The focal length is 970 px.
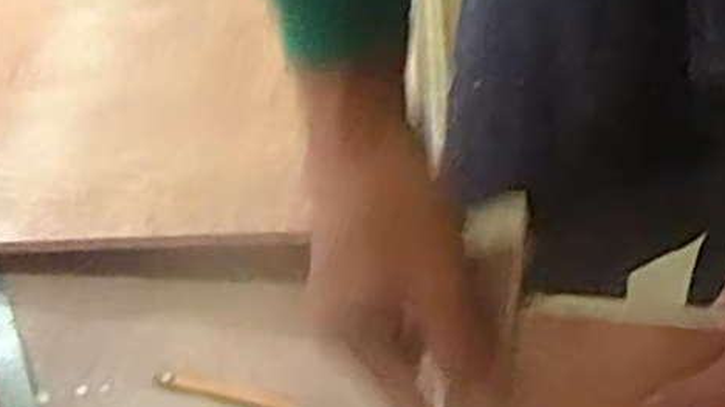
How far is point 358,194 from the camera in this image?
40.5cm

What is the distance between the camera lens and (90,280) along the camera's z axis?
810 millimetres

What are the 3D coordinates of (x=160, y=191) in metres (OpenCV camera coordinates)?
(-0.166, -0.010, 0.793)

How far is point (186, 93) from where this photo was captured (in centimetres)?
84.5

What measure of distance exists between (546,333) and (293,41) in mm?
178

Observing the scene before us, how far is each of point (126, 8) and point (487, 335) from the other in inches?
23.48

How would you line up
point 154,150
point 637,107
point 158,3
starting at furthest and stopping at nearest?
1. point 158,3
2. point 154,150
3. point 637,107

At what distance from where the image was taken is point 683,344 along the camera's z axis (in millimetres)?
438

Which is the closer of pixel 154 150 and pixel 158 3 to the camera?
pixel 154 150

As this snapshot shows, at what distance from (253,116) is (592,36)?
384 mm

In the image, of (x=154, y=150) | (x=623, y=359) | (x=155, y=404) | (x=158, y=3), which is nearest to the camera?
(x=623, y=359)

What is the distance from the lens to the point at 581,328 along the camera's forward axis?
0.449m

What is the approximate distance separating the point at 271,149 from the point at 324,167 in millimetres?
400

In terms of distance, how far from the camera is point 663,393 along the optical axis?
446 mm

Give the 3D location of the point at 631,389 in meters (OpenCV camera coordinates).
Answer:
(0.122, 0.084, 0.450)

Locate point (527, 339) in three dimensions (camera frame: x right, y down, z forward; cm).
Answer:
(7.6, 6.3, 45.4)

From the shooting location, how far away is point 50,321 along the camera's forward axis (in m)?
0.783

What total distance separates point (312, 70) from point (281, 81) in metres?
0.437

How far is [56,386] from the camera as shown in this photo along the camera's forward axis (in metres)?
0.749

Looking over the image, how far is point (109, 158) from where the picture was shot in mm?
819

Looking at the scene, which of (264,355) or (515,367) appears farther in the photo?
(264,355)

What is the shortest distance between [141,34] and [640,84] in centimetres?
53.2
